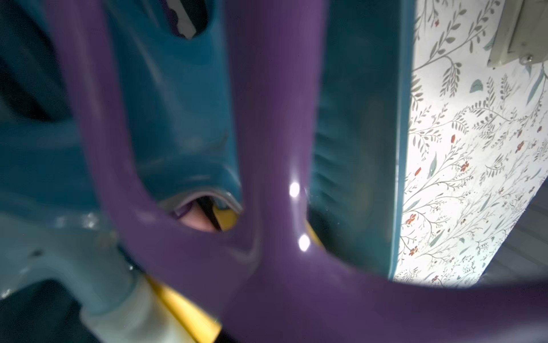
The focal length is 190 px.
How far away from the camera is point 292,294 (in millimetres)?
70

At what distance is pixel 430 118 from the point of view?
179 mm

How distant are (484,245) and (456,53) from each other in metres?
0.445

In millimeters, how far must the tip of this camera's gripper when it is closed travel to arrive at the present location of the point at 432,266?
383

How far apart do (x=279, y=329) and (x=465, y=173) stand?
1.022ft

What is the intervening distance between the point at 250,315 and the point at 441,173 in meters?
0.263

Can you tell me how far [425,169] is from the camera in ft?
0.690

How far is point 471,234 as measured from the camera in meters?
0.346

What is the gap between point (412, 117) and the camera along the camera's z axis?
0.170m

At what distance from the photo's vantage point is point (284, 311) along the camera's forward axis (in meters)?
0.067

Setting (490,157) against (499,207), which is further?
(499,207)

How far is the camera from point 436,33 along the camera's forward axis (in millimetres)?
143

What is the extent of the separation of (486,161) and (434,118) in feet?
0.512

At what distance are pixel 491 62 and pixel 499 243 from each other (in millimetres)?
479

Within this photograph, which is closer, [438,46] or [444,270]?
[438,46]

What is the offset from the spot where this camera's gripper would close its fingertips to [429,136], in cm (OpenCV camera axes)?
(15.4, -8.2, 9.4)

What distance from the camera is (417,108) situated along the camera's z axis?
16.8 centimetres

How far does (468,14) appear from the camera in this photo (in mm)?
147

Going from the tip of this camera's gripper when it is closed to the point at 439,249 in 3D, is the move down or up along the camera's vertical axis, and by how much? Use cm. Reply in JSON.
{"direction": "down", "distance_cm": 7.0}

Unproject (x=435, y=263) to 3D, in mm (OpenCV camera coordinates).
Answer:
(285, 151, 336)

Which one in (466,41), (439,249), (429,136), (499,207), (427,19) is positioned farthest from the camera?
(499,207)

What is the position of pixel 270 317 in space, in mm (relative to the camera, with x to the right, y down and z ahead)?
(-1, 48, 67)

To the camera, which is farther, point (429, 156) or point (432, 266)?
point (432, 266)

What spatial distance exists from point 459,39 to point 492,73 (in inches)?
2.86

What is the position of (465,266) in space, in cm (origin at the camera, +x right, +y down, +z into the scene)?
(41.0, 19.0, 40.9)

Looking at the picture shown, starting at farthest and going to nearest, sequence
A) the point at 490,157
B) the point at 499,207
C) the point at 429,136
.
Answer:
1. the point at 499,207
2. the point at 490,157
3. the point at 429,136
